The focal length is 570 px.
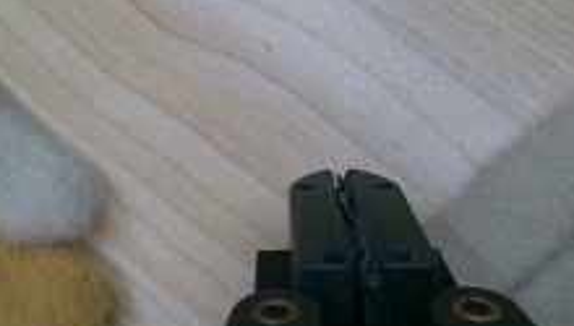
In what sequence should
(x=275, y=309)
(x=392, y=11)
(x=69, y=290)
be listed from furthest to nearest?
(x=392, y=11)
(x=69, y=290)
(x=275, y=309)

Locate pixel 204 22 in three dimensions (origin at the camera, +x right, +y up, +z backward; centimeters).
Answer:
(-1.8, 3.2, -12.8)

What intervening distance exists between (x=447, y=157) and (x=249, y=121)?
0.04 m

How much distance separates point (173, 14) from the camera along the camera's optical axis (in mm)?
129

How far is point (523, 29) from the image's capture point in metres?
0.12

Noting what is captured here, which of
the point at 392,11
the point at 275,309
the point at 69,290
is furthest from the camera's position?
the point at 392,11

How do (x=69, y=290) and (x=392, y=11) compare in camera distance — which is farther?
(x=392, y=11)

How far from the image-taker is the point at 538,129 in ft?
0.39

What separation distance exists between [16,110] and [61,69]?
0.043 ft

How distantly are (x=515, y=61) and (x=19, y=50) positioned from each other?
110 millimetres

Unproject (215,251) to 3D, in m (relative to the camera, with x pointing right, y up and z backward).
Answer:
(-0.014, -0.018, -0.115)

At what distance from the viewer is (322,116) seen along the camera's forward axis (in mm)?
121

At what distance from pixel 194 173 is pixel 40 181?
0.03m

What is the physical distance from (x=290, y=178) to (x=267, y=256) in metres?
0.03

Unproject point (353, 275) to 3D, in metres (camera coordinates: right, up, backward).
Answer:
(0.009, -0.015, -0.076)

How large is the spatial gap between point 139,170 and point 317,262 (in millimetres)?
58

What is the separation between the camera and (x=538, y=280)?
0.09 m

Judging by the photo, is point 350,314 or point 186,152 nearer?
point 350,314

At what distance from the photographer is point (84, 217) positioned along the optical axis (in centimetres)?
11.5

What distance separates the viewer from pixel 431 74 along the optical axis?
0.402ft

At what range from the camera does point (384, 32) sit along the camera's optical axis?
0.13m

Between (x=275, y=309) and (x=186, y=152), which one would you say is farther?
(x=186, y=152)

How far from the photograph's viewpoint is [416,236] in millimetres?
79
